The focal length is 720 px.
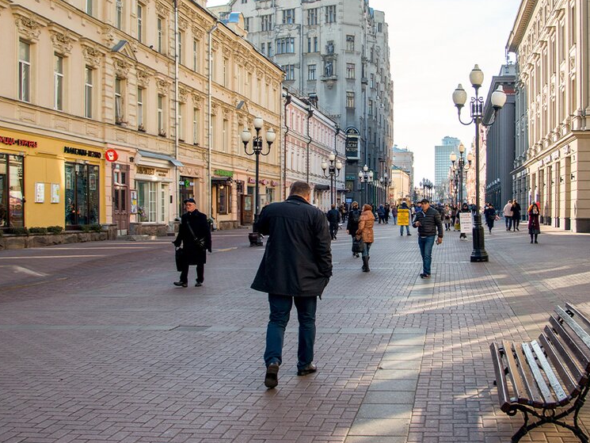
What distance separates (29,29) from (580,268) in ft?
61.0

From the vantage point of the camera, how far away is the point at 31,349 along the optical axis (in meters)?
7.74

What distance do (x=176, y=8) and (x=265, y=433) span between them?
33.7 meters

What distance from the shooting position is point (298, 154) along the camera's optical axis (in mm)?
63278

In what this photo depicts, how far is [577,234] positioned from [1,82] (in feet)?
84.2

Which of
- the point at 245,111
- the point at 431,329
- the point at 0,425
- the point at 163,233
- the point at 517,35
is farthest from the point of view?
the point at 517,35

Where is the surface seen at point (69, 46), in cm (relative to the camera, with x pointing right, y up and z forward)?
(-828, 643, 2639)

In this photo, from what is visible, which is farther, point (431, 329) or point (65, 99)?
point (65, 99)

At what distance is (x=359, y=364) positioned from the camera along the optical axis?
22.7 ft

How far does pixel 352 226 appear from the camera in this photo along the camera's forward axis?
2243cm

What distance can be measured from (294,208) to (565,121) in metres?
35.3

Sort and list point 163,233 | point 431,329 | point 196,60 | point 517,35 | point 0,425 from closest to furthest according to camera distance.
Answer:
point 0,425 < point 431,329 < point 163,233 < point 196,60 < point 517,35

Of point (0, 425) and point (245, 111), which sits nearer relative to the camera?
point (0, 425)

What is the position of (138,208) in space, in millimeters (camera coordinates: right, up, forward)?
(-7134, 616, 32774)

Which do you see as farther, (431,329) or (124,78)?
(124,78)

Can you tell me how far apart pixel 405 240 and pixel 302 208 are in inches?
1011

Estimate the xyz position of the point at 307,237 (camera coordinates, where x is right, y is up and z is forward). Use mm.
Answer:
(112, -139, 6333)

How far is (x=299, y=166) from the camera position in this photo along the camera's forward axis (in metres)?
63.8

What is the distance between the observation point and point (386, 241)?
31.1 metres

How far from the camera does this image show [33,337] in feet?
27.7

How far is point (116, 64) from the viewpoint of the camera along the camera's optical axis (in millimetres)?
30051

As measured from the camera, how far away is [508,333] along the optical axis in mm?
8472

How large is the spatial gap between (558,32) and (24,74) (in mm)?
30714
